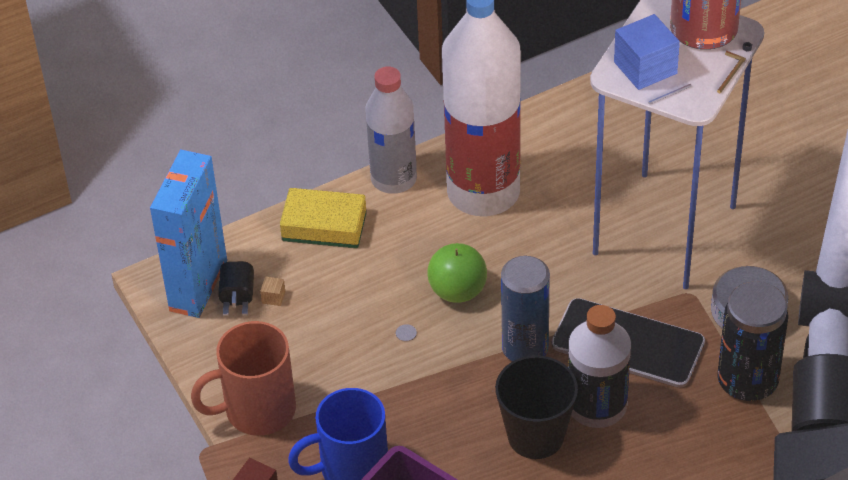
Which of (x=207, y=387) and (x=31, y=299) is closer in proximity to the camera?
(x=207, y=387)

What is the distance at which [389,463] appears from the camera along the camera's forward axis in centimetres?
232.8

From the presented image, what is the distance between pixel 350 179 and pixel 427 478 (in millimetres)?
492

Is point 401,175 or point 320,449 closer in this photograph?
point 320,449

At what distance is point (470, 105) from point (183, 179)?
1.091 feet

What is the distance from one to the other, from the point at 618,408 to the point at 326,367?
33.4 cm

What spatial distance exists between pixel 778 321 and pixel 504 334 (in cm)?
30.9

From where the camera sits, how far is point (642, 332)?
251.0cm

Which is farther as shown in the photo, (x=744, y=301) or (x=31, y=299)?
(x=31, y=299)

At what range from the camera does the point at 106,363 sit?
3.37 metres

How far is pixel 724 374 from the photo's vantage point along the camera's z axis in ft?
8.00

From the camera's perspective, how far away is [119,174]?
3624 mm

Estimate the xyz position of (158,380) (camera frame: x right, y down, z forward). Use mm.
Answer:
(-399, 211, 3345)

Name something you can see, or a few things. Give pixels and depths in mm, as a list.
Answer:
- charger (236, 285): 2542 mm
- hex key (733, 71): 2374 mm

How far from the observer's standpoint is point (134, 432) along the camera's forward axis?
328.3 cm

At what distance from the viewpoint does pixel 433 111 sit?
12.123 feet

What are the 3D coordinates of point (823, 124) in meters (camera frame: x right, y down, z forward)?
(0.489, -0.141, 2.723)

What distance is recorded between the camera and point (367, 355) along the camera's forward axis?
2512 mm
